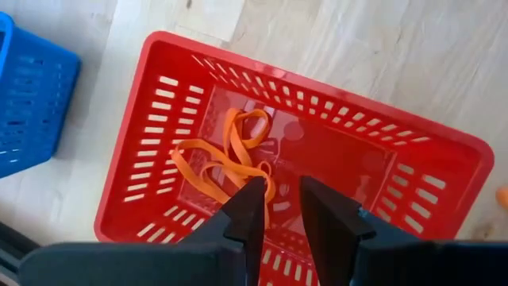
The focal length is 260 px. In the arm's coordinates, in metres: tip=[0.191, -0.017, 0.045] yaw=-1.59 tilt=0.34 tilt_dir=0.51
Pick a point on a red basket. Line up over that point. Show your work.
Red basket: pixel (399, 161)
Spot straight below the gripper: (288, 170)
Gap right in the image: about 0.064 m
Gap up in the image: about 0.008 m
Image right, in the arm's axes = (cos(yaw), sin(yaw)) = (cos(-1.59), sin(-1.59)) = (-0.019, -1.000)
Image up, in the arm's axes = (-sin(yaw), cos(yaw)) = (1.000, -0.019)
Move = gap right * image right + gap up * image up = 0.064 * (-0.019, -1.000) + 0.008 * (1.000, -0.019) = (0.007, -0.064) m
Target = tip + move = (0.191, -0.017) + (0.007, -0.064) = (0.198, -0.081) m
Length of the move = sqrt(0.007^2 + (-0.064)^2) = 0.064 m
Lined up before moving (within 0.02 m)? 0.064 >= 0.02, so no
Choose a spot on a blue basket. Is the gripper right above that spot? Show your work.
Blue basket: pixel (40, 67)
Spot straight below the gripper: (288, 170)
Gap right in the image: about -0.158 m
Gap up in the image: about 0.067 m
Image right, in the arm's axes = (cos(yaw), sin(yaw)) = (cos(-1.59), sin(-1.59)) = (-0.019, -1.000)
Image up, in the arm's axes = (-sin(yaw), cos(yaw)) = (1.000, -0.019)
Move = gap right * image right + gap up * image up = -0.158 * (-0.019, -1.000) + 0.067 * (1.000, -0.019) = (0.070, 0.157) m
Target = tip + move = (0.191, -0.017) + (0.070, 0.157) = (0.261, 0.140) m
Length of the move = sqrt(0.070^2 + 0.157^2) = 0.172 m
Lined up (within 0.02 m)? 0.172 >= 0.02, so no
